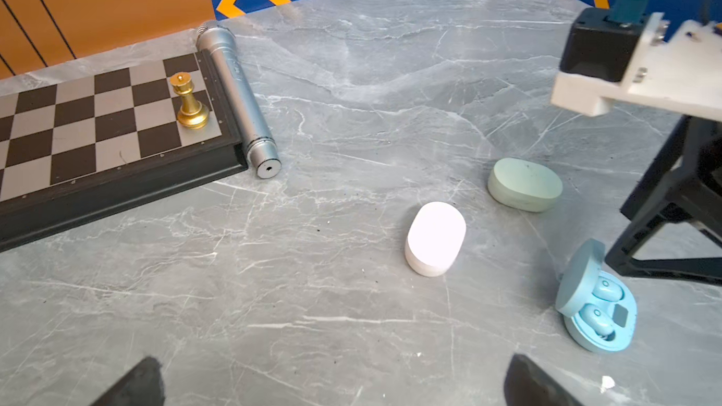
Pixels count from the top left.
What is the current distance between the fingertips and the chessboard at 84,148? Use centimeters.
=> About 32.3 centimeters straight-line.
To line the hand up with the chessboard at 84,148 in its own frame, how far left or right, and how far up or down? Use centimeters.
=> Aligning the claw with the chessboard at 84,148 in the gripper frame takes 22.1 centimeters left and 3.3 centimeters down.
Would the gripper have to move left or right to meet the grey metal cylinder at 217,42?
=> Looks like left.
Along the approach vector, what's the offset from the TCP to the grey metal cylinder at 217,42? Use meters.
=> The grey metal cylinder at 217,42: 0.380 meters.
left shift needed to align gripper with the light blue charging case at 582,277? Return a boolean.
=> False
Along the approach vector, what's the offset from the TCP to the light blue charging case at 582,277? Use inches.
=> 4.8 inches along the approach axis.
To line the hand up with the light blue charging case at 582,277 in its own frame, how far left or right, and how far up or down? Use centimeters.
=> It's 17.1 centimeters right and 7.7 centimeters down in the gripper's frame.
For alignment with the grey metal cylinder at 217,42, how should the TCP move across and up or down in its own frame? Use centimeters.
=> To center the grey metal cylinder at 217,42 on the tool axis, the gripper moves 13.4 centimeters left and 3.3 centimeters up.
